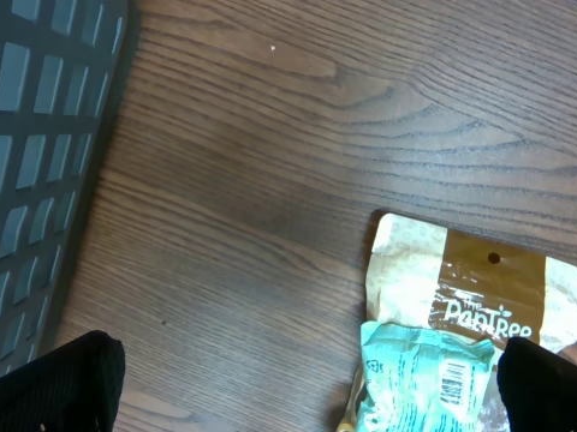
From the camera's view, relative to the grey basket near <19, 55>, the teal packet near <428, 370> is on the right.
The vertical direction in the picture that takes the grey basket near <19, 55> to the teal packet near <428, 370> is down.
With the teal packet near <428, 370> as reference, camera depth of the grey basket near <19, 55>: closer.
